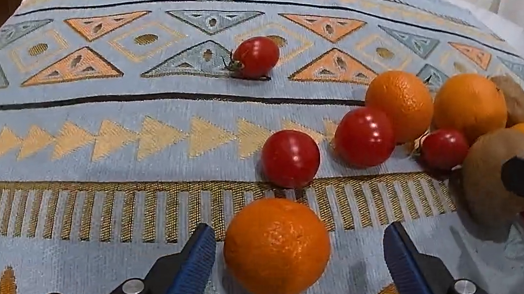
The small red fruit at (290, 153) — how wide is it in reality? [meters] Leave out the unit.
Answer:
0.028
Could you estimate how far the orange at (276, 243) is from the camera? [meters] Leave out the unit.
Answer:
0.097
